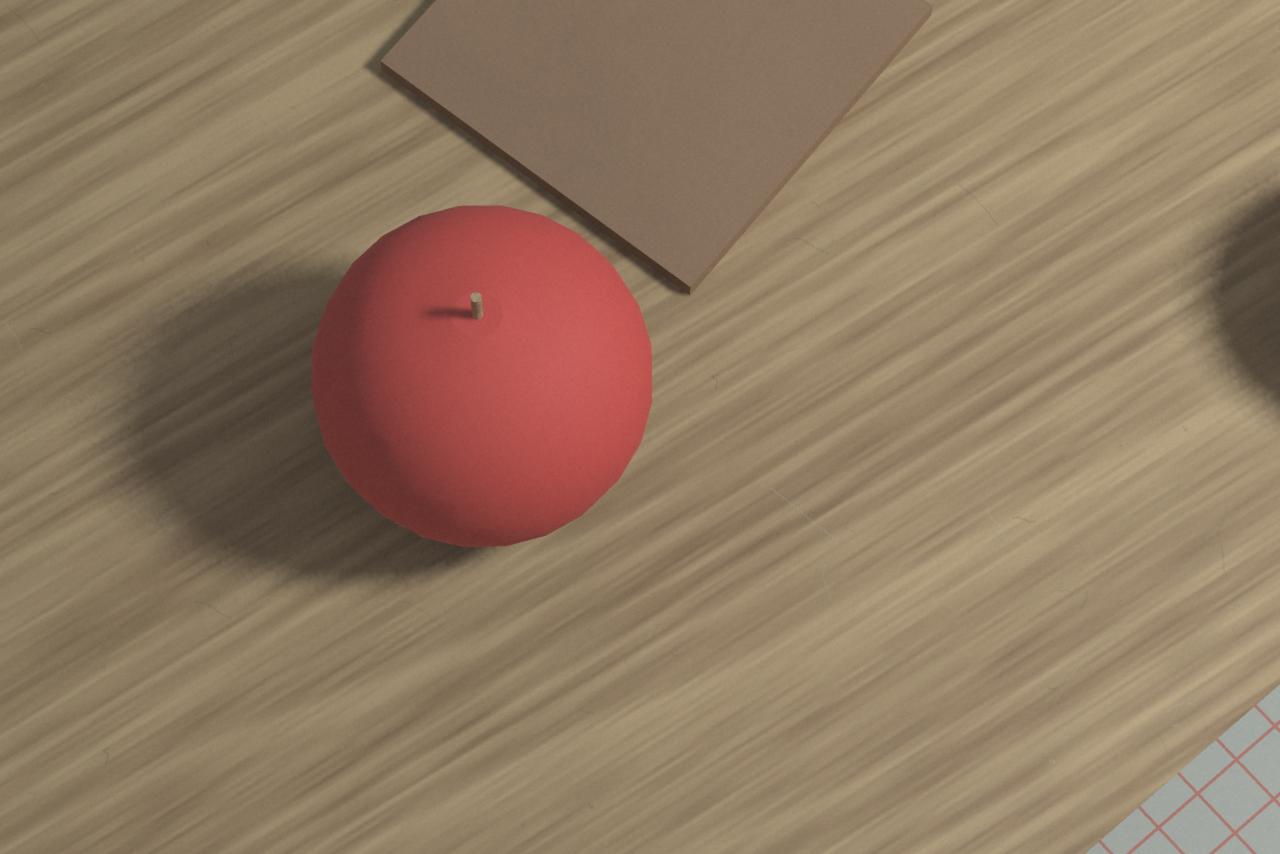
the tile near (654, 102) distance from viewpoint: 40.3 inches
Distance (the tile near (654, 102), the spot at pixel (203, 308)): 4.9 inches
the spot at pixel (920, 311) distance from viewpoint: 39.7 inches
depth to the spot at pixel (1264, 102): 40.6 inches
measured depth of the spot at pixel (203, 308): 39.7 inches
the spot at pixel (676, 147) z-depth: 40.1 inches
